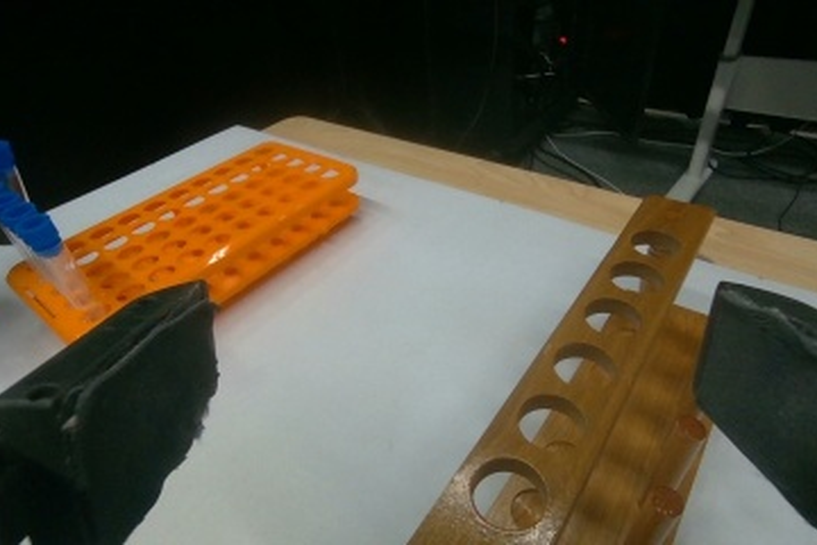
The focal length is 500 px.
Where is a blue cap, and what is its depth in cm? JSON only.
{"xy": [37, 232], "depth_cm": 25.0}
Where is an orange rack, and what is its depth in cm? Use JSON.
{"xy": [219, 230], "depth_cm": 35.9}
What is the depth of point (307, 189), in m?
0.409
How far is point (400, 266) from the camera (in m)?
0.382
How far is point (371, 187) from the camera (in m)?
0.485
